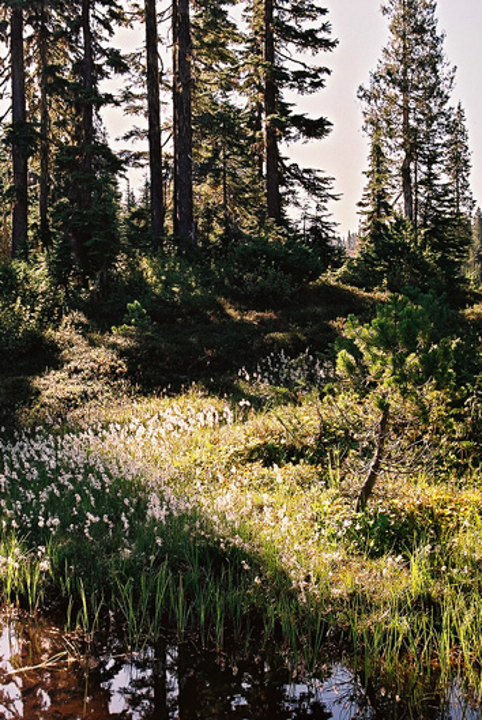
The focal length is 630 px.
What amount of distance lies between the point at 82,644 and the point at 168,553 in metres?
1.24

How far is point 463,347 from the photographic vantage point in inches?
373

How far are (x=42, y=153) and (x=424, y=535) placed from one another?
89.1ft

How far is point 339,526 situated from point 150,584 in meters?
1.88

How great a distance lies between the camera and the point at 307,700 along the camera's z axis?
11.8 feet

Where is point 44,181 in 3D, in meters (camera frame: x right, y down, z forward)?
(-9.63, -8.69, 31.44)

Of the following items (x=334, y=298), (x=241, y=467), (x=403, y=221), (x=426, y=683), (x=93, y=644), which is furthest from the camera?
(x=403, y=221)

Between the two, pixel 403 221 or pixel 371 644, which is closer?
pixel 371 644

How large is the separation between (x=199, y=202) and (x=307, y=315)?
21339 mm

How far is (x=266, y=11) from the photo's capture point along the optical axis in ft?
83.3

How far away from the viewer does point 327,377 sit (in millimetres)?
11508

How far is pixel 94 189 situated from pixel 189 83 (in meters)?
5.55

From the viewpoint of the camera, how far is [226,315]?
1679cm

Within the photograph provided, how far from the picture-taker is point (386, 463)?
6.01 m

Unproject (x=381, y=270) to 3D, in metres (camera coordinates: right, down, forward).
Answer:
(4.42, -2.79, 19.95)

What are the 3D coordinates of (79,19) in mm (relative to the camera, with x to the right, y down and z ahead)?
(-5479, -11522, 22142)

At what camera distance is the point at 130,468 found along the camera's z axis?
7369 mm

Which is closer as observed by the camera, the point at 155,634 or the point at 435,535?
the point at 155,634

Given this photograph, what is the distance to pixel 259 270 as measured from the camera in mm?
18913

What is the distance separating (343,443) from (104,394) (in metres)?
6.03

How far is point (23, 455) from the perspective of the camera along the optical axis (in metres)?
7.99

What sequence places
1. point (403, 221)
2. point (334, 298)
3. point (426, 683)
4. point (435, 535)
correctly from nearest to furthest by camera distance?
point (426, 683)
point (435, 535)
point (334, 298)
point (403, 221)

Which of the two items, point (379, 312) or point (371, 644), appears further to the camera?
point (379, 312)
